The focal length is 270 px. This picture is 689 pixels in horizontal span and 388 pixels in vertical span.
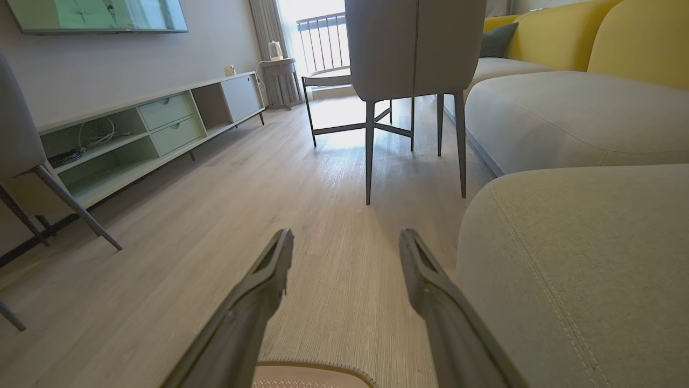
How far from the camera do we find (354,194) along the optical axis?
1236 mm

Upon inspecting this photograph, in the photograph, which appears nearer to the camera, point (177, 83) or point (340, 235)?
point (340, 235)

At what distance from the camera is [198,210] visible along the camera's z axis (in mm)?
1346

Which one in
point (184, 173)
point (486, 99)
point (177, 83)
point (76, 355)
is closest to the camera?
point (76, 355)

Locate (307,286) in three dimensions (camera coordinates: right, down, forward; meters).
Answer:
(-0.105, 0.273, 0.787)

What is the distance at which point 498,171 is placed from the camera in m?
1.087

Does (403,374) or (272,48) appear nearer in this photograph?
(403,374)

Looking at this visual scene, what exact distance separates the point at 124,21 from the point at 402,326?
2.595 meters

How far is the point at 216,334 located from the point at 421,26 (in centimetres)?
93.3

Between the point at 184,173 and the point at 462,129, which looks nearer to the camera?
the point at 462,129

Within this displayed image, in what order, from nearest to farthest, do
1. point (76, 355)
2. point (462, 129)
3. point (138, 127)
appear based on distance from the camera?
point (76, 355)
point (462, 129)
point (138, 127)

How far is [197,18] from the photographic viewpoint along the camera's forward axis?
8.554 feet

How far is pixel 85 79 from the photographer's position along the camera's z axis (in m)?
1.585

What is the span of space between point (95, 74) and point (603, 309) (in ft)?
8.069

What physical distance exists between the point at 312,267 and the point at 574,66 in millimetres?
1838

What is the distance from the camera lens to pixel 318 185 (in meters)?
1.383

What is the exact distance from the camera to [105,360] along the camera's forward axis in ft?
2.183

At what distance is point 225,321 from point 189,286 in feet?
3.154

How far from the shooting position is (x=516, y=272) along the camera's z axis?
0.331 meters

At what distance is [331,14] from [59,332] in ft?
13.916

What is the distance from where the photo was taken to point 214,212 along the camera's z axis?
1297 mm

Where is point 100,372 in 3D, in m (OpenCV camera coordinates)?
(-0.605, 0.445, 0.635)

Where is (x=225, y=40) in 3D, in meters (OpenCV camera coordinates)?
(-1.362, -1.769, 3.034)
